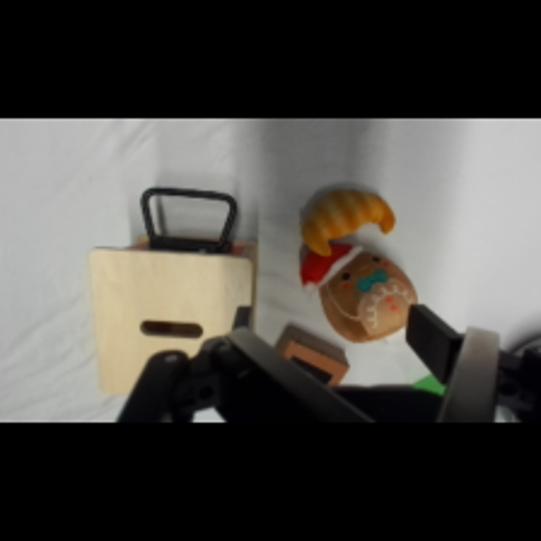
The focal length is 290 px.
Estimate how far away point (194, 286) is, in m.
0.281
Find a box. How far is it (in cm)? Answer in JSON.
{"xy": [170, 317], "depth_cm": 29.0}
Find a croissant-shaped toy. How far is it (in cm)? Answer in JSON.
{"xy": [348, 213], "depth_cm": 33.2}
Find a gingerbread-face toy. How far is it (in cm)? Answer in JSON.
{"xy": [368, 298], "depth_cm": 32.2}
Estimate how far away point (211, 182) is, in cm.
35.9
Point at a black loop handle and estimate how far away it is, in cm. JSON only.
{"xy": [187, 220], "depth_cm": 37.1}
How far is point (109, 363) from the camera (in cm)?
30.6
